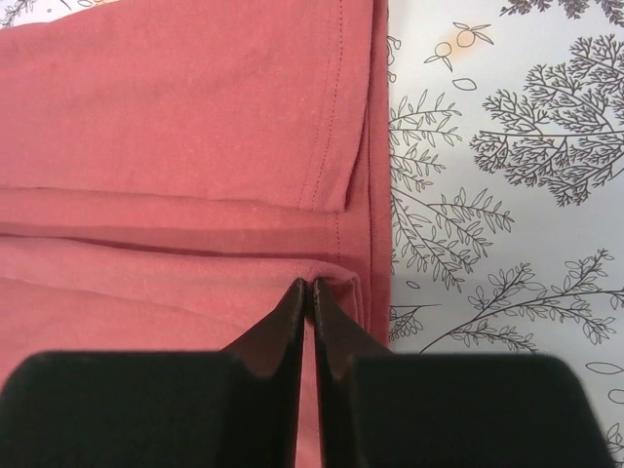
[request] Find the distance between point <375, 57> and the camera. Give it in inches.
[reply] 6.3 inches
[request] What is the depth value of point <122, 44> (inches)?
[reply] 7.9 inches
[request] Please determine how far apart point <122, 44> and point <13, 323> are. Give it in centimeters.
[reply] 19.9 centimeters
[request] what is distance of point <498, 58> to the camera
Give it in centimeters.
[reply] 14.6 centimeters
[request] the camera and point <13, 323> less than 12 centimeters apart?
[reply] no
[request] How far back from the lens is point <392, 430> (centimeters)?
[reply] 3.0 centimeters
